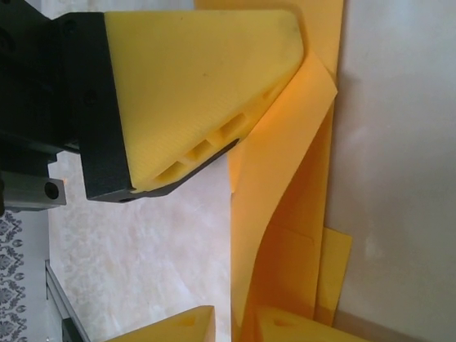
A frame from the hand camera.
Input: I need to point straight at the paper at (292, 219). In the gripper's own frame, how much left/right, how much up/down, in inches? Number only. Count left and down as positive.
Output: (-0.6, -1.1)
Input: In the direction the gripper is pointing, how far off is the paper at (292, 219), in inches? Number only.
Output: 0.3
